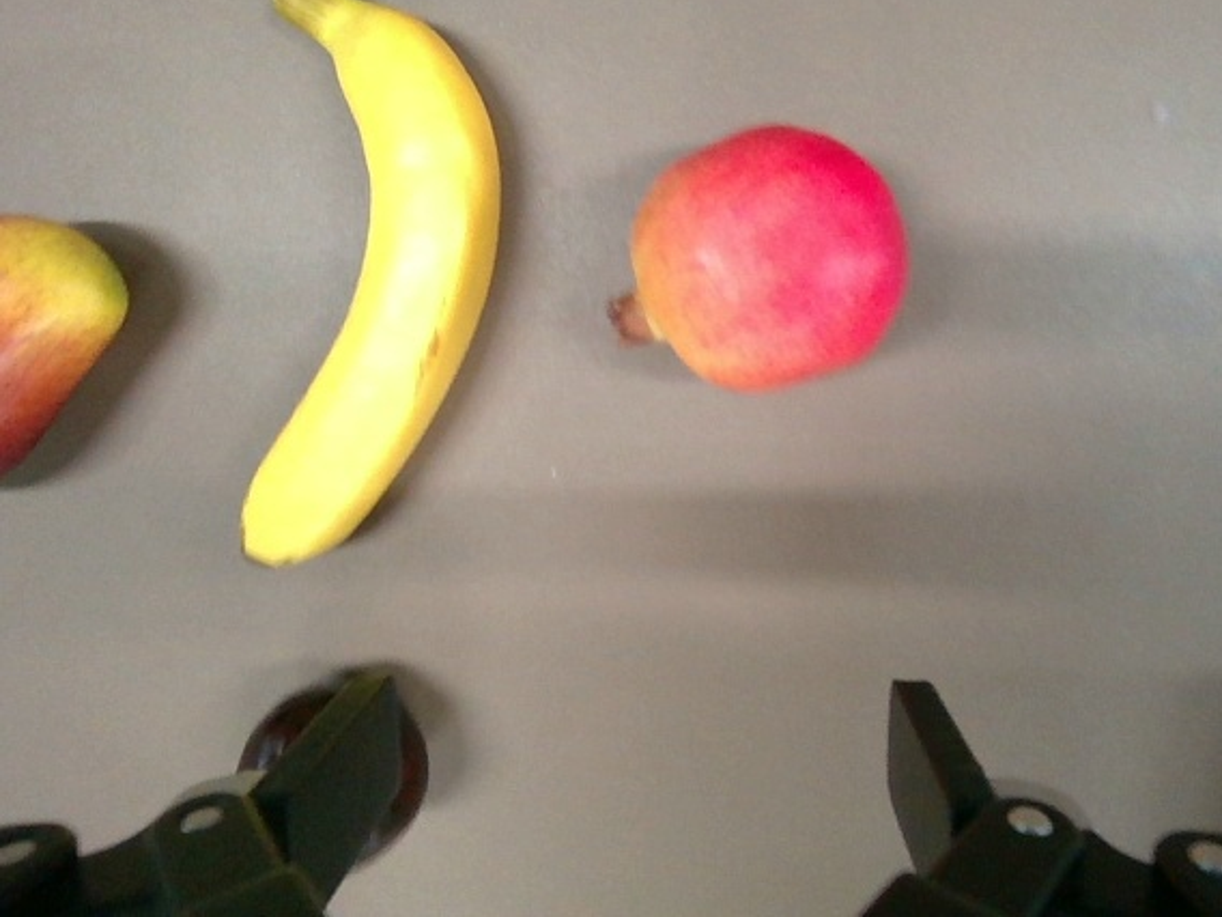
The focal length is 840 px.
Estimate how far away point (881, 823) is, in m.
0.31
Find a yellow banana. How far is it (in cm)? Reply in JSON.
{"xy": [388, 272], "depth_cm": 24.7}
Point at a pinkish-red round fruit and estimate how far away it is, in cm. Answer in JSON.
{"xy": [762, 255], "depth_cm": 20.8}
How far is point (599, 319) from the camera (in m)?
0.28
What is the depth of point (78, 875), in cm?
10.0
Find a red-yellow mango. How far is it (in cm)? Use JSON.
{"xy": [44, 323], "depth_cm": 25.2}
